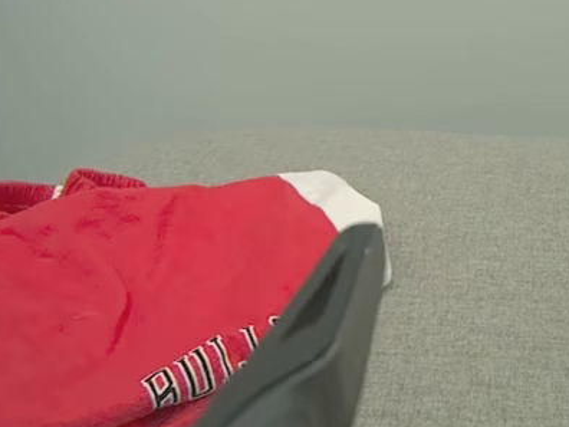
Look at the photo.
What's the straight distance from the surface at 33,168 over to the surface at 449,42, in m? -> approx 0.553 meters
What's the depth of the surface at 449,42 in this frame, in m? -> The camera is 0.746 meters from the surface at 449,42.
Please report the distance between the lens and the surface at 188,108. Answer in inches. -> It's 35.0 inches away.
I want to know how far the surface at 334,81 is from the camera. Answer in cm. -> I'd estimate 81.3 centimeters.
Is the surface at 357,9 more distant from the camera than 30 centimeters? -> yes
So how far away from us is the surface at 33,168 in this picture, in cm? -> It's 99.7 centimeters away.
